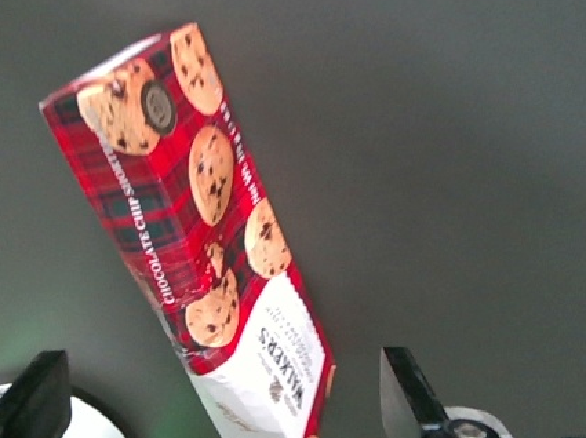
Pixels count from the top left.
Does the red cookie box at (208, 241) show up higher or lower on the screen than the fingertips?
Higher.
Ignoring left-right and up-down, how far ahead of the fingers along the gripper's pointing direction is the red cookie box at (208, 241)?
9.2 centimeters.
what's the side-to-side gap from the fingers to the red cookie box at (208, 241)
Left 1.2 centimeters.
